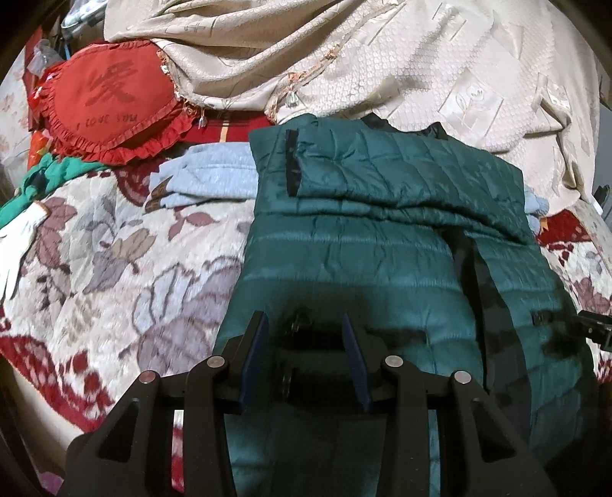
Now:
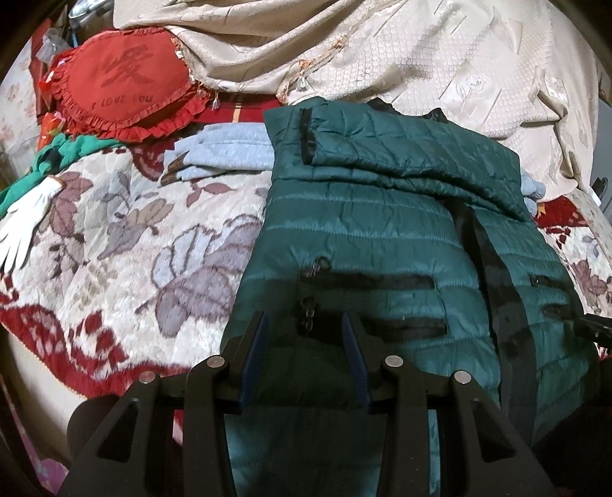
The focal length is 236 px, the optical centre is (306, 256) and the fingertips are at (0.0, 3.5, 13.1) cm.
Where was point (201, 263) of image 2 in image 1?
[180, 311]
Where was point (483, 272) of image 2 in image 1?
[481, 317]
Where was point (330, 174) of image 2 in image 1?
[317, 207]
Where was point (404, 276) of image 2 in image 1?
[393, 331]
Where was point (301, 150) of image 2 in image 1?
[286, 178]
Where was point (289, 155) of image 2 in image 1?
[273, 185]
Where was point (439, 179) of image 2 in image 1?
[438, 208]
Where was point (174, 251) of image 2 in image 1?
[154, 293]
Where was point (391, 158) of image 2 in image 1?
[385, 187]
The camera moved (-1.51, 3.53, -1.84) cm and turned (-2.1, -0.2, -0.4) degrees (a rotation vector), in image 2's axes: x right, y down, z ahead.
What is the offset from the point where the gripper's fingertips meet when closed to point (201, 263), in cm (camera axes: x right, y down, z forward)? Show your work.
In image 1: (180, 311)
Lens distortion: too large to triangulate
Estimated depth ≈ 20.8 cm
Right of the camera ≈ -9.9 cm
Down from the camera ≈ 0.7 cm
From the fingertips = (right, down, depth) - fingertips = (-9.9, 0.7, 20.8) - (0.0, 3.5, 13.1) = (-9.9, -2.8, 7.7) cm
Between the fingers? no
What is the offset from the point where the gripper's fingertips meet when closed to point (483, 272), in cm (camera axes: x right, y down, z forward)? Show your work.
In image 1: (481, 317)
Lens distortion: too large to triangulate
Estimated depth ≈ 17.6 cm
Right of the camera ≈ 16.7 cm
Down from the camera ≈ 1.5 cm
From the fingertips = (right, down, depth) - fingertips = (16.7, 1.5, 17.6) - (0.0, 3.5, 13.1) = (16.7, -2.0, 4.5) cm
Between the fingers? no
